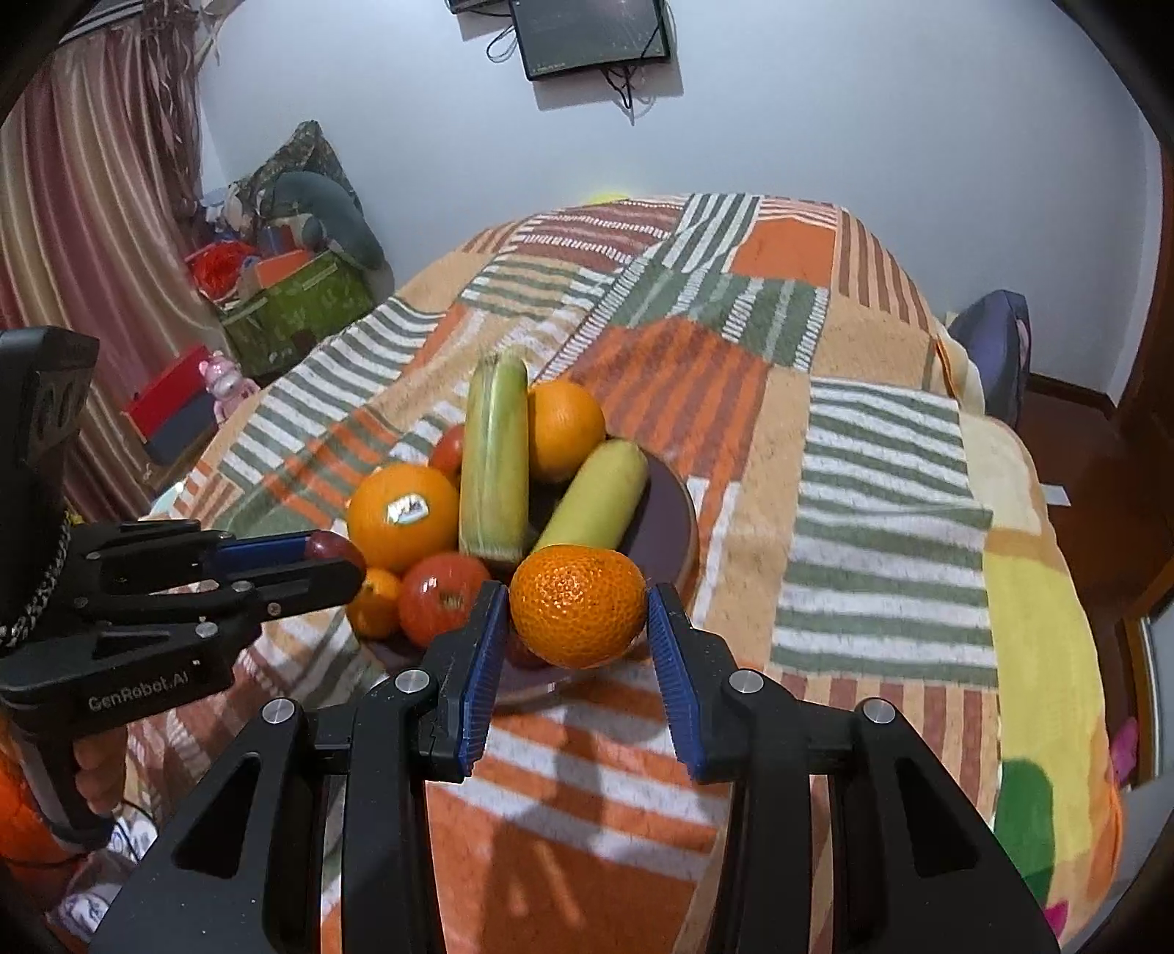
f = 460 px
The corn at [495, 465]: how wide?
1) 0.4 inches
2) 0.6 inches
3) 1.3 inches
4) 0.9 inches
3
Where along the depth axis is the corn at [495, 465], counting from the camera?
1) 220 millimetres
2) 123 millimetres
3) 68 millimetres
1
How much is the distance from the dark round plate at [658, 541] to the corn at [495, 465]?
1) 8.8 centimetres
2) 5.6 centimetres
1
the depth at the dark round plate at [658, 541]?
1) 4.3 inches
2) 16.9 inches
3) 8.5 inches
3
